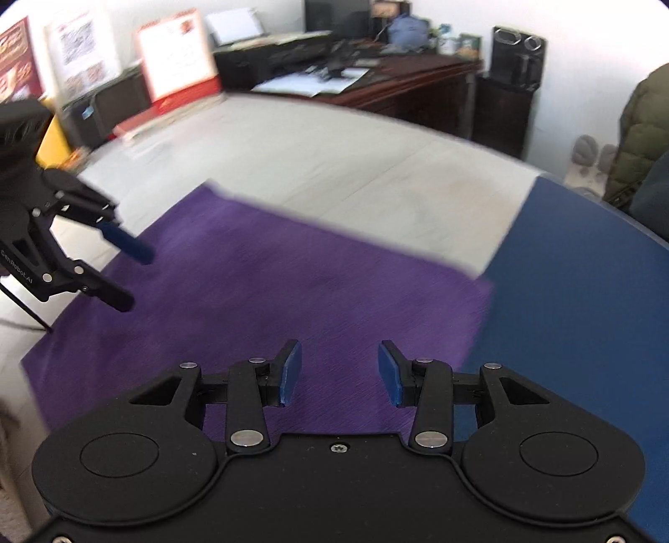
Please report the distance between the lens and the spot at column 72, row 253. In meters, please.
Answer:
around 0.294 m
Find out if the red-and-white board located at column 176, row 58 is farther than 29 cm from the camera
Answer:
yes
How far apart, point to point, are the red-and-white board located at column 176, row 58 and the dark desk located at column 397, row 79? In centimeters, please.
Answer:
around 64.6 cm
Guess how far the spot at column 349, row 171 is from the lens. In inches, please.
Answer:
around 13.6 in
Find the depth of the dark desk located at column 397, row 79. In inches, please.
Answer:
around 32.4 in
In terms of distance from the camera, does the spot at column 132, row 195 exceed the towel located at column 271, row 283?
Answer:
yes
